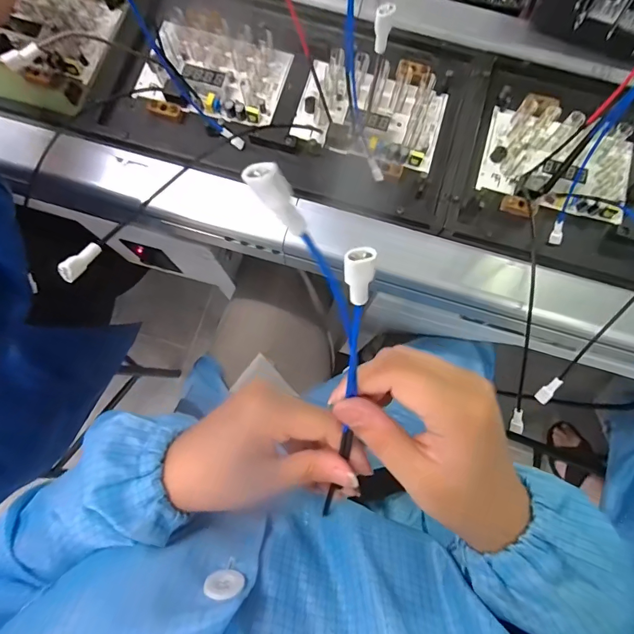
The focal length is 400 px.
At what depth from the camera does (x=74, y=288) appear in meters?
0.592

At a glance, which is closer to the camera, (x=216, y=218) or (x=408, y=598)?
(x=408, y=598)

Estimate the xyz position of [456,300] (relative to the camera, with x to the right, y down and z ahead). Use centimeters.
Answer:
(17.8, -2.1, 50.3)

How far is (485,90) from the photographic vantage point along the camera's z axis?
38.4 centimetres

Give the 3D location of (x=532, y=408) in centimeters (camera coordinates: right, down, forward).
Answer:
(58.7, 24.8, 107.7)

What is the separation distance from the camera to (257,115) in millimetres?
374

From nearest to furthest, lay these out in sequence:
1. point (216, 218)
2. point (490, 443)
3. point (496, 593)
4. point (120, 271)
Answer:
point (490, 443), point (496, 593), point (216, 218), point (120, 271)

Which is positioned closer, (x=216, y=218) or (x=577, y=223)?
(x=577, y=223)

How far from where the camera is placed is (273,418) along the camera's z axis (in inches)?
8.46

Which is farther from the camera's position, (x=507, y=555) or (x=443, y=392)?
(x=507, y=555)

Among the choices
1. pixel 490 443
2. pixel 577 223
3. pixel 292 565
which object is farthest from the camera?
pixel 577 223

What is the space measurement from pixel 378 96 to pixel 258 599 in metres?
0.408

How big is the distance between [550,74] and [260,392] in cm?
40.8

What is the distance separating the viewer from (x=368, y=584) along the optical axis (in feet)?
0.690

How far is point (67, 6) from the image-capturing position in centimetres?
39.4

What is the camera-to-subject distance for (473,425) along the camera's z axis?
178 millimetres

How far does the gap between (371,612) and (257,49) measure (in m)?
0.453

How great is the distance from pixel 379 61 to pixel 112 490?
406 millimetres

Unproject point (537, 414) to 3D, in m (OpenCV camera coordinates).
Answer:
(0.603, 0.267, 1.084)

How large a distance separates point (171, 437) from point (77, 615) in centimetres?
9.3

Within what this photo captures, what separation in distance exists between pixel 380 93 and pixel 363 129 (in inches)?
1.93

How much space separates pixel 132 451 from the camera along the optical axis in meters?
0.235

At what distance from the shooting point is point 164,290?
1077mm
